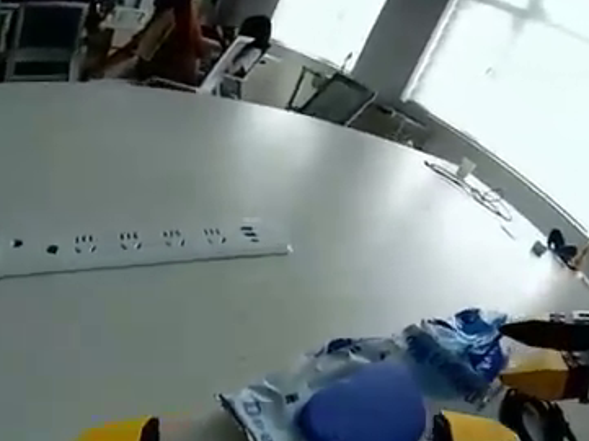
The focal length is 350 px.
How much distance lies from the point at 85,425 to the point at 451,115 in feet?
8.877

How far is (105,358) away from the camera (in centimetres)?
18.0

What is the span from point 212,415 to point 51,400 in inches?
3.97

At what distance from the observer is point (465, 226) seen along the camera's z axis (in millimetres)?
759

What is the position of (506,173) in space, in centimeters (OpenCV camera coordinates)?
(139.7, -35.4, 196.1)

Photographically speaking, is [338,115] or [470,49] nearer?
[338,115]

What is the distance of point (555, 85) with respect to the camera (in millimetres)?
1674

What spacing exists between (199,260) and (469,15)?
287.1cm

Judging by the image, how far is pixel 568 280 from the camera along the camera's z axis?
3.012ft

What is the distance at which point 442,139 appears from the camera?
232.3 cm

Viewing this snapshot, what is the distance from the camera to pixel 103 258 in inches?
9.85

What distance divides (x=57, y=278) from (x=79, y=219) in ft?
0.263

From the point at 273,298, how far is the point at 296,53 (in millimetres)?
3770

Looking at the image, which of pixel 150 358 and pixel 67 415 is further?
pixel 150 358

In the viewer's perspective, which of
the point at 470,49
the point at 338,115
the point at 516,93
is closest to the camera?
the point at 338,115

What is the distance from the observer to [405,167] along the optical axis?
1.009m

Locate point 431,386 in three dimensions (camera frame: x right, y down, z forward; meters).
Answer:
(0.118, 0.137, 0.250)

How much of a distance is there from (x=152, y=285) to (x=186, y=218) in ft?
0.352

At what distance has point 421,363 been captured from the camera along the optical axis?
27.1cm

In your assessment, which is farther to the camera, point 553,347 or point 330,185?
point 330,185

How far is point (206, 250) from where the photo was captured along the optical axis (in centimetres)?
31.1

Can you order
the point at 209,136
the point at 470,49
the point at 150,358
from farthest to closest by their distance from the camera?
the point at 470,49 > the point at 209,136 > the point at 150,358

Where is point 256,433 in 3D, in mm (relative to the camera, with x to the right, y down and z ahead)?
(-21, 112, 157)
